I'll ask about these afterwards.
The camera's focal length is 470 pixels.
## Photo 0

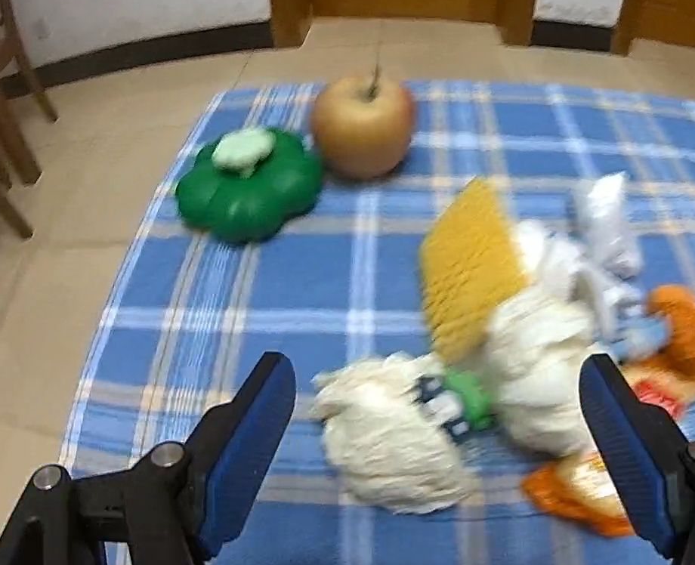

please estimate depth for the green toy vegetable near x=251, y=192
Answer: 26.7 centimeters
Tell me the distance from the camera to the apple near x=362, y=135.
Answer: 26.4 centimeters
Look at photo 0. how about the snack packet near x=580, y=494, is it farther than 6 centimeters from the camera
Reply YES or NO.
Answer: YES
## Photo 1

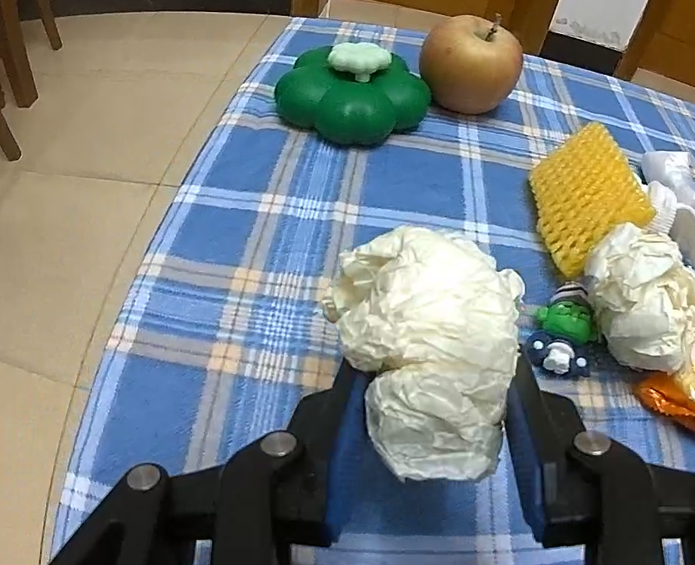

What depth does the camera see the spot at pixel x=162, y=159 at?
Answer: 109.0 centimeters
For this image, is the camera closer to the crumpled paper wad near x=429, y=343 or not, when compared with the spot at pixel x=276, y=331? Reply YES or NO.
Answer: YES
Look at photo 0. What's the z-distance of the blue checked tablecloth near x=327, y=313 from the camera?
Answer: 24.1 centimeters
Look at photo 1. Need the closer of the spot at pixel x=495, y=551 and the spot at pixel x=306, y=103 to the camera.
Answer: the spot at pixel x=495, y=551
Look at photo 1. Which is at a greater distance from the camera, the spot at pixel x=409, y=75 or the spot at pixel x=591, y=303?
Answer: the spot at pixel x=409, y=75
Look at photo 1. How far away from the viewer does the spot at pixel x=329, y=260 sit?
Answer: 21.3 centimeters
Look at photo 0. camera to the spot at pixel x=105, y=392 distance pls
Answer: 22.2 centimeters
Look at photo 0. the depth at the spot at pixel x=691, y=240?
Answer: 24.0 centimeters
